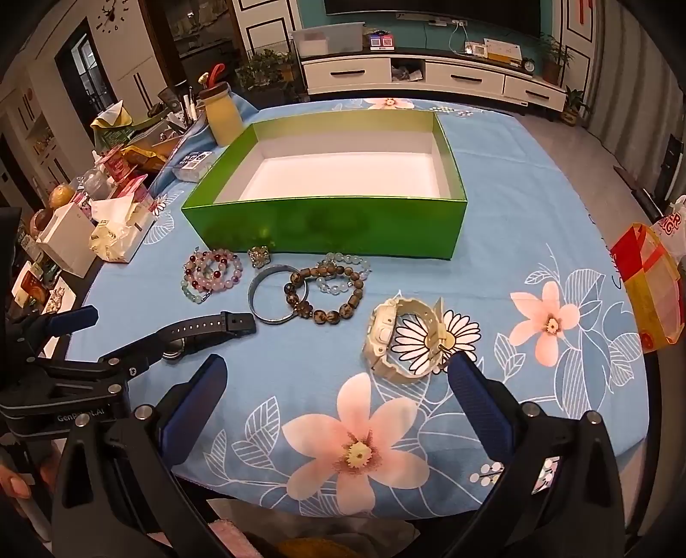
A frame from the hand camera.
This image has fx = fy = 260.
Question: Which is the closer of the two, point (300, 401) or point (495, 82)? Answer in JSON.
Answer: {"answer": "point (300, 401)"}

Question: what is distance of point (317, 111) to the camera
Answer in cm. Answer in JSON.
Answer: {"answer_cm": 49.5}

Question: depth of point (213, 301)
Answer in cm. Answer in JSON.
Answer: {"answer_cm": 25.5}

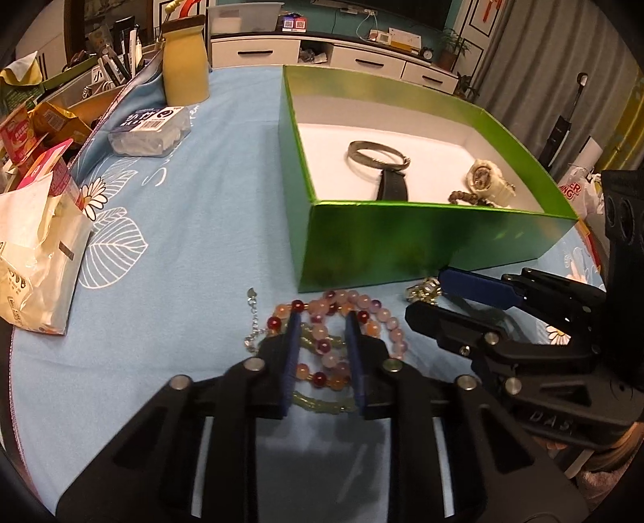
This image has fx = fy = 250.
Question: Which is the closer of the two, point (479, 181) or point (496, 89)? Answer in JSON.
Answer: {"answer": "point (479, 181)"}

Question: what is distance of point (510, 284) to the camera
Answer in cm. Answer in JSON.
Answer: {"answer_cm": 11.9}

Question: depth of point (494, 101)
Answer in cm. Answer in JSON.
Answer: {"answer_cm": 171.4}

